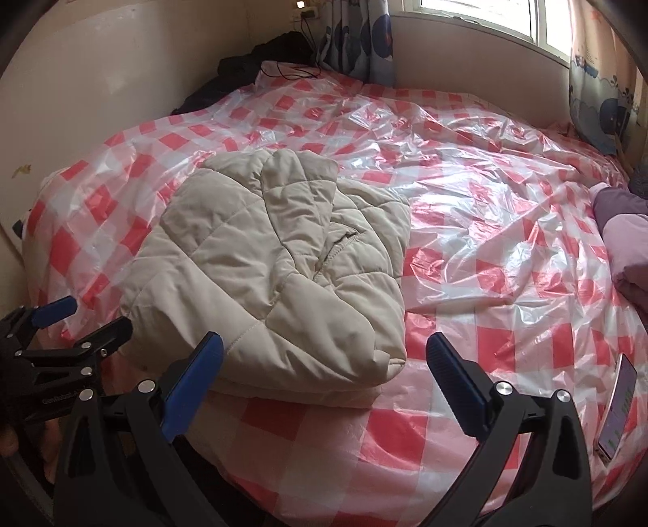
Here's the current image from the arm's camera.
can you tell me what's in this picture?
two black grippers with blue pads are in front of a folded beige quilted jacket on a shiny red and white checked sheet, with a phone-like object off to the right and a window with patterned curtains behind.
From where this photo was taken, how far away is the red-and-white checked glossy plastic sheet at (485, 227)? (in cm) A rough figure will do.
About 35 cm.
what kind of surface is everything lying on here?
it's a bed-like surface covered with a shiny red and white checked plastic sheet.
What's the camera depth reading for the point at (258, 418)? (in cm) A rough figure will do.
I'd say 19 cm.
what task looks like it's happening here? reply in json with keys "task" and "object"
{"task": "folding clothing", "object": "beige quilted jacket"}
